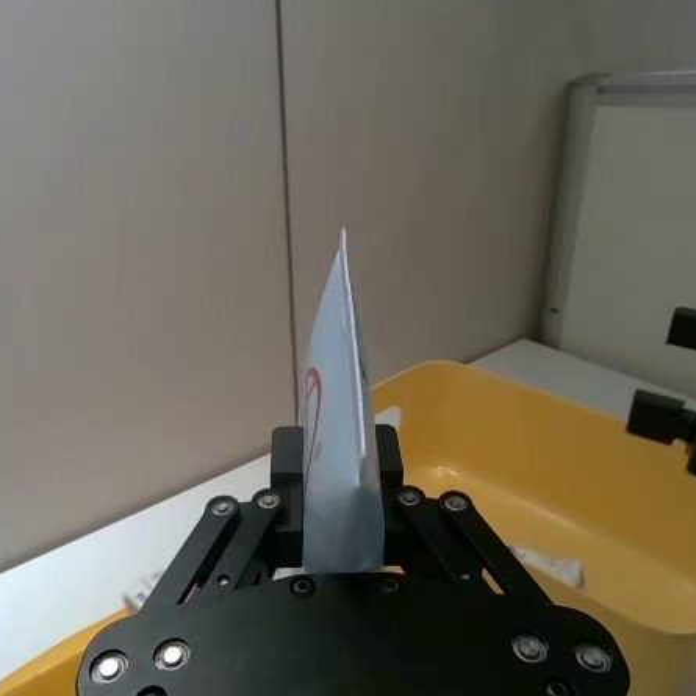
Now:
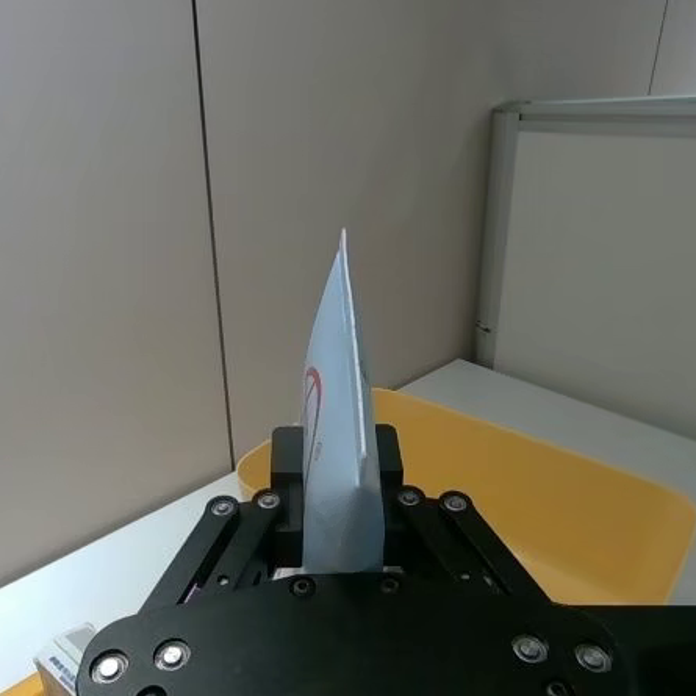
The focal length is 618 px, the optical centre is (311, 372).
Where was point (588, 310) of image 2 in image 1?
[663, 290]
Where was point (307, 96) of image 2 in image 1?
[383, 68]
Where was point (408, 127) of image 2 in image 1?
[482, 101]
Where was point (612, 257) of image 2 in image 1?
[691, 235]
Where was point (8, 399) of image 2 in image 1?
[94, 360]
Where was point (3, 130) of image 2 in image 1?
[98, 102]
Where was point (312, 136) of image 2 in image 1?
[386, 110]
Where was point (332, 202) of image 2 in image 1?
[403, 176]
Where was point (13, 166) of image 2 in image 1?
[105, 136]
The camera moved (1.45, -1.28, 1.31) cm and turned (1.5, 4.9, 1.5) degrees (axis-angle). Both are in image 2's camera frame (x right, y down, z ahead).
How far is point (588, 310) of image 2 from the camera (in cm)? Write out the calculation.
Match in image 1: (663, 290)
Lens distortion: small
With the camera's turn undone = (663, 290) rotated by (-1.5, -4.9, -1.5) degrees = (593, 301)
Disparity in y = 301 - 310 = -9 px, too small to triangulate
Estimated depth: about 80.9 cm
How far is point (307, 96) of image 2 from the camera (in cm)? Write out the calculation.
Match in image 1: (383, 68)
Lens distortion: small
With the camera's turn undone = (383, 68) rotated by (-1.5, -4.9, -1.5) degrees = (322, 88)
Disparity in x = 322 - 307 = 15 px
Pixels from centre = 322 - 311 = 11 px
Depth = (focal length * move right - pixels from centre * move ahead) / disparity = (618 * 1.45 - 11 * 1.31) / 15 = (896.1 - 14.41) / 15 = 881.69 / 15 = 58.8 cm
